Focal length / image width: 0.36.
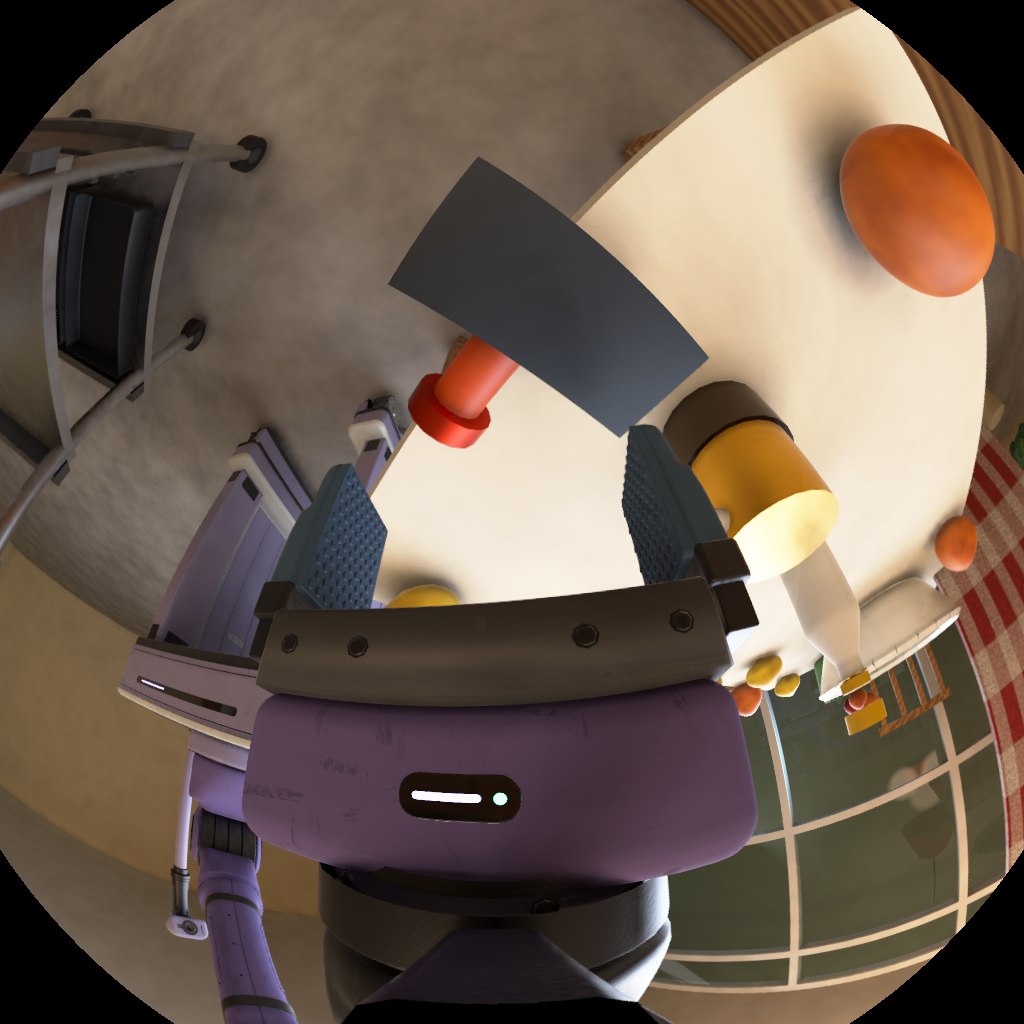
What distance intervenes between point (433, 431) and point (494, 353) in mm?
49

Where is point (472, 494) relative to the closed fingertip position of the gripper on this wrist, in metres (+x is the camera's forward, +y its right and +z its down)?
(0.196, -0.028, -0.005)

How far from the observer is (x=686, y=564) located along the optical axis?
0.265ft

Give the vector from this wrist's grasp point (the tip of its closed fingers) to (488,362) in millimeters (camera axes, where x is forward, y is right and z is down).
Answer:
(27, -4, -57)

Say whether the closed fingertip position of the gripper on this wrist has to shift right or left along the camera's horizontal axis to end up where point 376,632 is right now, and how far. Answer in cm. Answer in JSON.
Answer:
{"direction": "left", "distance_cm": 2.0}

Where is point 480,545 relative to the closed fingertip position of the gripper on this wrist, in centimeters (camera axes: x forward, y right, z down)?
(24.9, -2.6, 4.5)

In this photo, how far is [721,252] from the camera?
17.1cm

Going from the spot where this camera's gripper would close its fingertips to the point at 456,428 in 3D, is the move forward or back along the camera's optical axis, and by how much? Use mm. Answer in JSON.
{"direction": "forward", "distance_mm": 44}

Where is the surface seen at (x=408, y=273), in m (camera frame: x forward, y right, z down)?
(0.100, -0.034, -0.078)

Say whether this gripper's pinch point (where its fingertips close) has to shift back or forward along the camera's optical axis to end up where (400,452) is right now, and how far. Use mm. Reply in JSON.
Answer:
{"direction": "forward", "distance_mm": 159}

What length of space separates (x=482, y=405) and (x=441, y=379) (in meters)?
0.025

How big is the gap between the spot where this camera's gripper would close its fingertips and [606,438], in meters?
0.181

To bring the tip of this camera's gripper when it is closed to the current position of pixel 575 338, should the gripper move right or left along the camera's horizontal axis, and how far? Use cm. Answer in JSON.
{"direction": "right", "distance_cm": 2.9}

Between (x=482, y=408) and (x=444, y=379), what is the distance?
25 mm

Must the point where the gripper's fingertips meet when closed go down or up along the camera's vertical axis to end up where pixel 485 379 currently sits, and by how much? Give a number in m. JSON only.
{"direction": "up", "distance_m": 0.051}

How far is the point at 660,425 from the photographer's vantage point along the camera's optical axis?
0.275 metres

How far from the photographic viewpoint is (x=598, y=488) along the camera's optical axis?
325mm

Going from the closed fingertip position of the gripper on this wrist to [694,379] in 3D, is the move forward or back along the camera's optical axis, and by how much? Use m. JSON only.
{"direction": "forward", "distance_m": 0.112}

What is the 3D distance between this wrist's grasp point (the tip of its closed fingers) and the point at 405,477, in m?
0.199

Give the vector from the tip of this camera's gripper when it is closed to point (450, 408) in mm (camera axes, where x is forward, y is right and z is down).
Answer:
(44, -23, -41)
